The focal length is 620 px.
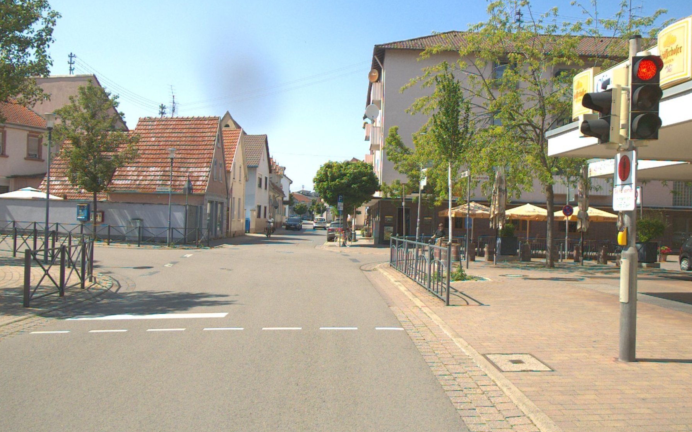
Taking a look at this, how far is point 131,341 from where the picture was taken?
753 cm

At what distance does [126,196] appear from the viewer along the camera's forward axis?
3871cm

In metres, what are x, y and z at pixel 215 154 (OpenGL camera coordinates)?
(-8.28, 3.71, -39.81)

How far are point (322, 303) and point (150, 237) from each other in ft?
82.0

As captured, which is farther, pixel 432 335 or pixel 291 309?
pixel 291 309

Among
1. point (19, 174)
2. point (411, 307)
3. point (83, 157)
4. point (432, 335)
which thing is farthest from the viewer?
point (19, 174)

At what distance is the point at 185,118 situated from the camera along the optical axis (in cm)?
4140

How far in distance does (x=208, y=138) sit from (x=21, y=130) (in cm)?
1588

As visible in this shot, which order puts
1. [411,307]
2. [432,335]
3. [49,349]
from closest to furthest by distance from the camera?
[49,349], [432,335], [411,307]

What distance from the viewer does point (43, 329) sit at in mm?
8571

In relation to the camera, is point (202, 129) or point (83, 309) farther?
point (202, 129)

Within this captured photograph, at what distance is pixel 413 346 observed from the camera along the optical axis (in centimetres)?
723

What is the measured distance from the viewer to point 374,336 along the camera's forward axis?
7734 mm

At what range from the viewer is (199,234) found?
36.8 meters

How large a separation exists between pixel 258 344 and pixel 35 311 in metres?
4.87

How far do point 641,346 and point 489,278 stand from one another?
7844 mm

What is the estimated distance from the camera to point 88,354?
6.82m

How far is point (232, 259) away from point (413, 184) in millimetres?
14418

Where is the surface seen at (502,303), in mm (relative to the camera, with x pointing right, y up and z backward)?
(2690, -1436, -10674)

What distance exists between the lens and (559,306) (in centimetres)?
1029

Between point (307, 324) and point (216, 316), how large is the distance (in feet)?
5.41

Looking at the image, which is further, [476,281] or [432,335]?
[476,281]

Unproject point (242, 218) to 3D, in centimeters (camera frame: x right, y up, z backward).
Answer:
(-829, -23, -5041)
